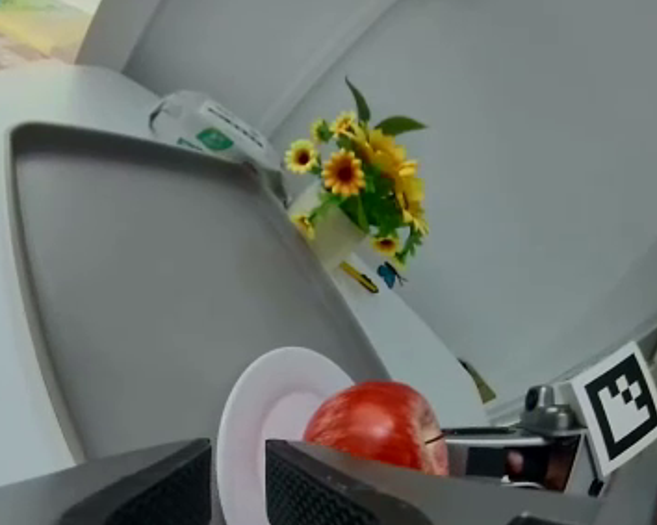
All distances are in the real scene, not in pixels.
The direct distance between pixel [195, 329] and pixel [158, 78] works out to 47.4 cm.
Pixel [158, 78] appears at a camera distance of 38.5 cm.
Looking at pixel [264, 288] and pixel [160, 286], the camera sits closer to pixel [160, 286].
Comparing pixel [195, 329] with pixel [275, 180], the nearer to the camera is pixel [195, 329].
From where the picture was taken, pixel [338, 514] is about 5.6 cm away.
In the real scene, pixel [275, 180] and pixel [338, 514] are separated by 32.9 cm, point to point.
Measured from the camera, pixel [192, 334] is 14.4 cm away.
